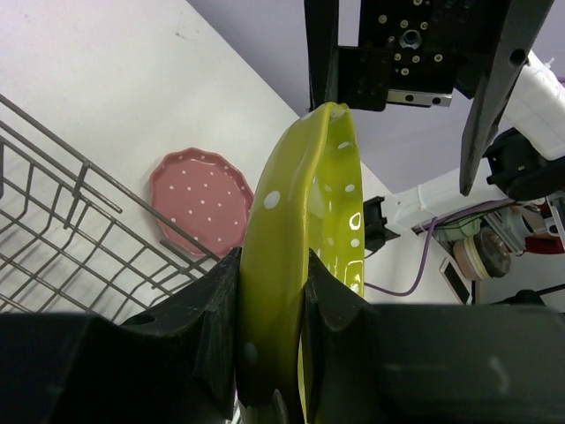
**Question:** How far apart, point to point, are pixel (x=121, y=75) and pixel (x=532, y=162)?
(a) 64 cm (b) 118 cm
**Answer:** (a)

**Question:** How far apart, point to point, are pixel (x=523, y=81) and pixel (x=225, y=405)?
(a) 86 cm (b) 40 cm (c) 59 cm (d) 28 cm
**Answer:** (b)

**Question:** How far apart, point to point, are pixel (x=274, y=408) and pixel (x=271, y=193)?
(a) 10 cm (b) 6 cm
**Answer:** (b)

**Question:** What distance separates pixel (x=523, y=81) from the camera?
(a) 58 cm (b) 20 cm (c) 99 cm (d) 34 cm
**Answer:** (d)

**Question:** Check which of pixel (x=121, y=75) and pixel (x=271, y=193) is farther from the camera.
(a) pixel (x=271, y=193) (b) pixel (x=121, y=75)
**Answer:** (b)

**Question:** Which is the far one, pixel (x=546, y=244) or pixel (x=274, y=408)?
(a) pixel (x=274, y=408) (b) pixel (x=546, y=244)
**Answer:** (b)

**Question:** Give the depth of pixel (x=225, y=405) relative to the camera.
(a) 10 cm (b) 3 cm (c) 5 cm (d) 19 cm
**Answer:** (a)

